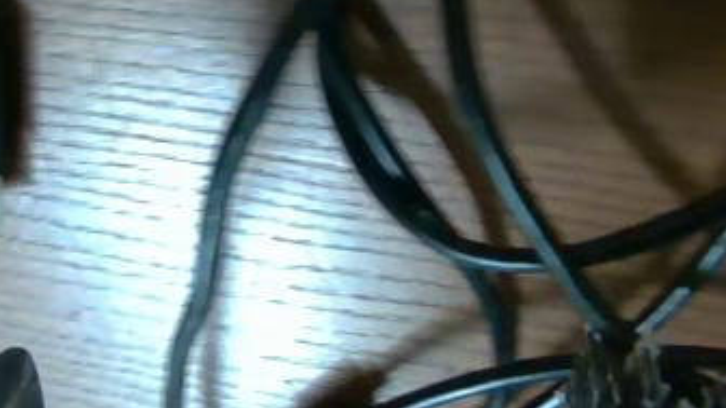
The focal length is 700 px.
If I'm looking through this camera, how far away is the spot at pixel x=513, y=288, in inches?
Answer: Estimated at 6.1 in.
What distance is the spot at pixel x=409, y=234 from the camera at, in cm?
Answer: Maybe 15.1 cm.
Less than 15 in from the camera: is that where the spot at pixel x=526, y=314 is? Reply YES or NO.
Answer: YES
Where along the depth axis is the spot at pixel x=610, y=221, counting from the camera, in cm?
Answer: The spot at pixel x=610, y=221 sits about 14.8 cm away.
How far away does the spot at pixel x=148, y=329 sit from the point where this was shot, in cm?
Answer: Close to 16.5 cm.
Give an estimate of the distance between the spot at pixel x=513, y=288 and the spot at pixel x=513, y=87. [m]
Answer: Just about 0.045 m.
